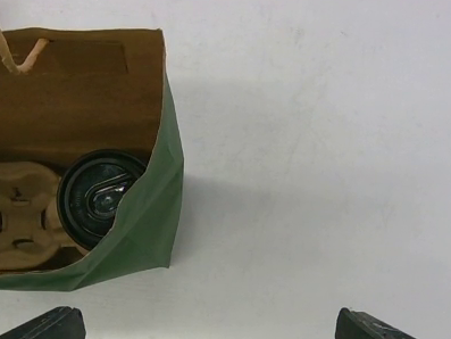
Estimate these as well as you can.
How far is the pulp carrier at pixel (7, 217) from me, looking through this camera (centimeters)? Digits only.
47.7
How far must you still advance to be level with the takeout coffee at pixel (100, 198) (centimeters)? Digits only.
17.7
